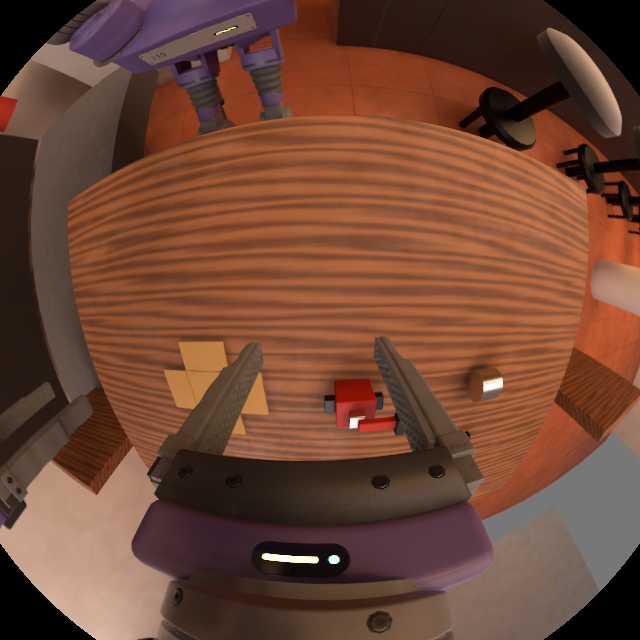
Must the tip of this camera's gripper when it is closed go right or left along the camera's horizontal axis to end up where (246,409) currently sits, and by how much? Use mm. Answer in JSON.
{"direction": "left", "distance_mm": 116}

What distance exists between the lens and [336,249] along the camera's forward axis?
10.92 inches

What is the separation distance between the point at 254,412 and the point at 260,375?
74 mm

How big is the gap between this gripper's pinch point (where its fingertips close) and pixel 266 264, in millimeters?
162

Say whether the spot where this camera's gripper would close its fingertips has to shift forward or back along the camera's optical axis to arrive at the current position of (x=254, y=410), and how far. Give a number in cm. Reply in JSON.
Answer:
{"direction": "forward", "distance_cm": 17.9}

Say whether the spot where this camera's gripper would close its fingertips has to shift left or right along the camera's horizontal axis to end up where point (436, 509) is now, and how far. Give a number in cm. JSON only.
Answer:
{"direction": "right", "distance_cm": 2.8}

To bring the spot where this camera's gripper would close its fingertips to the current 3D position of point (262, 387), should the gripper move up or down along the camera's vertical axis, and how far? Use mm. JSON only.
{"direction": "down", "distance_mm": 78}

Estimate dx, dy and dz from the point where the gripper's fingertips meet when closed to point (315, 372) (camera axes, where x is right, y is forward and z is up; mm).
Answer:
(-5, 162, -53)

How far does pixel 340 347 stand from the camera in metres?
0.316

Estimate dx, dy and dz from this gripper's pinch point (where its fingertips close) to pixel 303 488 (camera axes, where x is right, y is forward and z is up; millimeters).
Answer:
(-2, -120, -19)

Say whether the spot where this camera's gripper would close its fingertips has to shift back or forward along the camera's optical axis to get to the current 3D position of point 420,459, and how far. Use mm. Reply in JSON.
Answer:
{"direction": "back", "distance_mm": 115}

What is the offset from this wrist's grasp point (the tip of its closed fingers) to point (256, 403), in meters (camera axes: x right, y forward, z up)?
(-0.097, 0.174, -0.108)

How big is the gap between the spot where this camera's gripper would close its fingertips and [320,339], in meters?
0.146

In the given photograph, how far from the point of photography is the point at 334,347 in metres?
0.316

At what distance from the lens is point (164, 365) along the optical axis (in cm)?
33.3

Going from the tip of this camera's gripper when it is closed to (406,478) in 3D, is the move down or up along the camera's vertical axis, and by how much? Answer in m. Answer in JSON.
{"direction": "down", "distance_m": 0.017}

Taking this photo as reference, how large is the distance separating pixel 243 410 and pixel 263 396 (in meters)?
0.049

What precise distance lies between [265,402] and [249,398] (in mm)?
26

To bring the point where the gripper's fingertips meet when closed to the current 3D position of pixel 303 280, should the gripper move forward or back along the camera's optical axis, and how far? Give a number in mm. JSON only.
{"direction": "forward", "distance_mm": 123}

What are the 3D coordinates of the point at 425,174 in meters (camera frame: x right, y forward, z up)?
(0.137, 0.243, 0.189)
